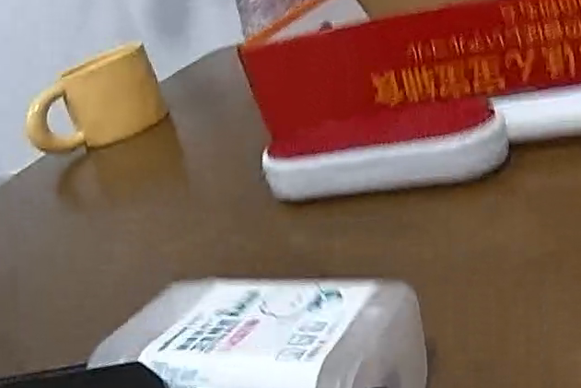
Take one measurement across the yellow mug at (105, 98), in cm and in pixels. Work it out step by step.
True size ~ 13.7 cm
Edges: (26, 131), (157, 78)
Size in the image = sqrt((157 - 26)**2 + (131 - 78)**2) = 141 px
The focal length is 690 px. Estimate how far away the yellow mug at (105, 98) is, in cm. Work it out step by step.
Depth = focal length * true size / size in the image = 690 * 13.7 / 141 = 67.0 cm
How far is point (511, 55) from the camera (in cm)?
38.6
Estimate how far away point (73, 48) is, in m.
1.139
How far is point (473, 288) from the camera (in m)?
0.254
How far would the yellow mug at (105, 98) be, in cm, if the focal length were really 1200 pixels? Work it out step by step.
Depth = focal length * true size / size in the image = 1200 * 13.7 / 141 = 116.6 cm
